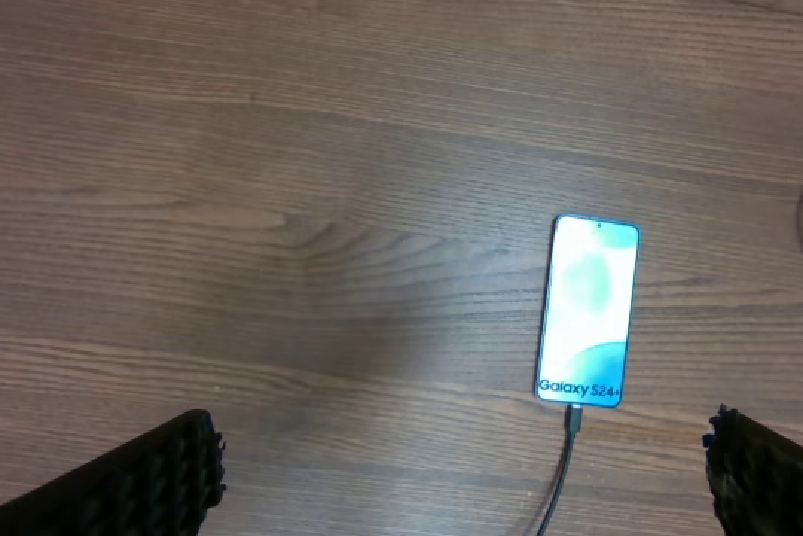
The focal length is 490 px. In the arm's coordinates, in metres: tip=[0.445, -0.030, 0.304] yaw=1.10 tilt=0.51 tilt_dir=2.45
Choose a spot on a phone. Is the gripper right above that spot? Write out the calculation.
Phone: pixel (594, 253)
Where the gripper would land: (403, 325)
Offset right in the image ≈ 0.159 m
Offset up in the image ≈ 0.062 m
Image right, in the arm's axes = (cos(yaw), sin(yaw)) = (cos(1.10), sin(1.10)) = (0.454, 0.891)
Image up, in the arm's axes = (-sin(yaw), cos(yaw)) = (-0.891, 0.454)
Move = offset right · image right + offset up · image up = 0.159 · (0.454, 0.891) + 0.062 · (-0.891, 0.454) = (0.017, 0.170) m
Goal = tip + move = (0.445, -0.030) + (0.017, 0.170) = (0.462, 0.140) m
Distance to move = √(0.017² + 0.170²) = 0.171 m
Lined up (within 0.02 m)? 0.171 ≥ 0.02, so no
